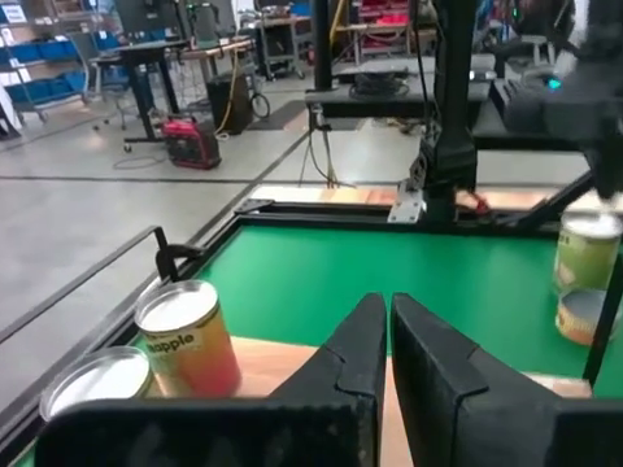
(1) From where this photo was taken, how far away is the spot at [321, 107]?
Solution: ~1.11 m
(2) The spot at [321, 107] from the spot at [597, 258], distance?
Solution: ~0.81 m
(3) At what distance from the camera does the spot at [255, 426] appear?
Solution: ~0.04 m
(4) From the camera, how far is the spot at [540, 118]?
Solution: ~0.36 m
